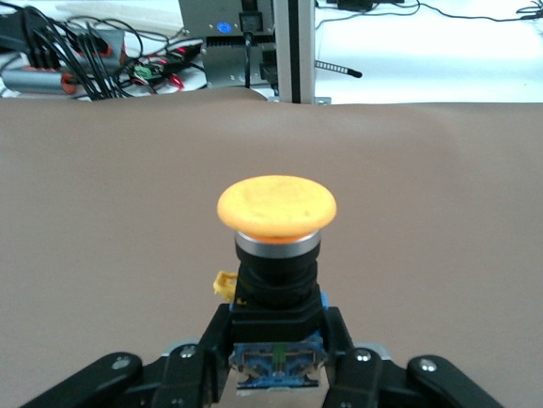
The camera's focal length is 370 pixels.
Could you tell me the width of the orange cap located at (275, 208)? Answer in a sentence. My estimate is 1.6 in.
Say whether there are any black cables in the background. Yes, there are black cables in the background.
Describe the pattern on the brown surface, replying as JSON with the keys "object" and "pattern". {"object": "brown surface", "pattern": "plain"}
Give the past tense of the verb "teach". Taught
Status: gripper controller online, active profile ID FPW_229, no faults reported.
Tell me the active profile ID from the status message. FPW_229
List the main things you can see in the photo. I can see a rounded yellow-orange object on a black and silver base, black gripper fingers, a brown surface, tangled cables and a grey metal box.
